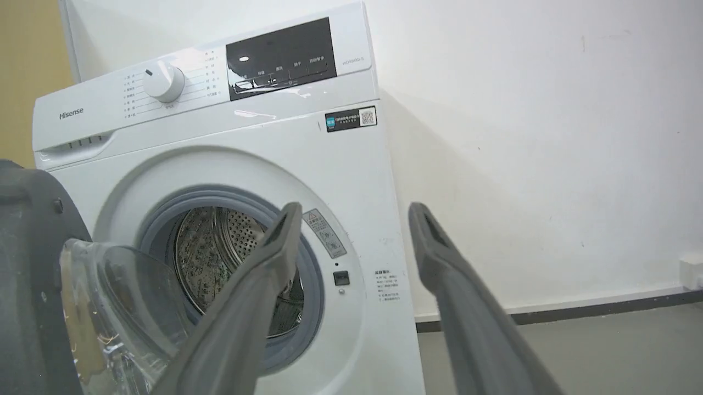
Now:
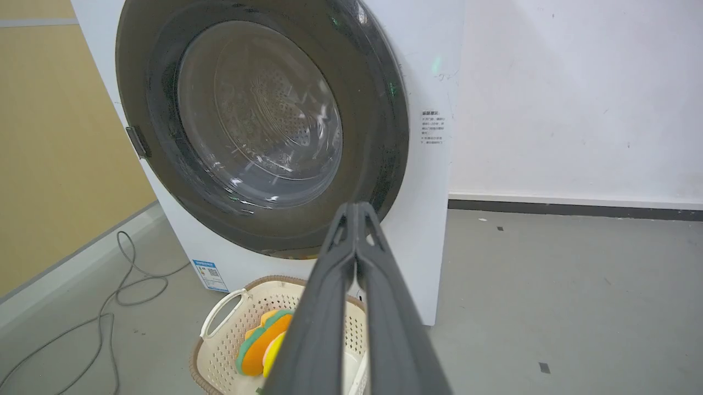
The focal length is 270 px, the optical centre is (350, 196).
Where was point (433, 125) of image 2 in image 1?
[387, 282]
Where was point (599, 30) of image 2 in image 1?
[522, 157]
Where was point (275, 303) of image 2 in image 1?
out of view
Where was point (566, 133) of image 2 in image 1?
[523, 242]
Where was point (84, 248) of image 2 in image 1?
out of view
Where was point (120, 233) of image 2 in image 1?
out of view
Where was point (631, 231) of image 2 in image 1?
[619, 329]
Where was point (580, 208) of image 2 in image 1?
[562, 311]
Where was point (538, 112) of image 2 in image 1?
[492, 227]
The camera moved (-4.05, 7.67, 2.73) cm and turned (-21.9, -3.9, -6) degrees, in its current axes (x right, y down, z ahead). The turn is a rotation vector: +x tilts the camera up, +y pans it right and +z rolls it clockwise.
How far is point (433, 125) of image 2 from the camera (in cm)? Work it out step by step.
Same point in image 1: (387, 282)
Lens distortion: small
With the camera's turn undone = (387, 282) rotated by (21.9, 3.9, 6) degrees = (400, 181)
Shift in y = 181 - 125 = 56 px
Pixels from centre = 181 - 196 = -15 px
Depth = (focal length × move down - pixels from centre × move ahead) / shift = (270 × 7.67 - (-15) × 2.73) / 56 = (2070.9 - (-40.95)) / 56 = 2111.85 / 56 = 37.7 cm
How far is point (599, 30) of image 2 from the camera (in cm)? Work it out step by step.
Same point in image 1: (522, 157)
Lens distortion: too large to triangulate
Depth by eye ≈ 63.6 cm
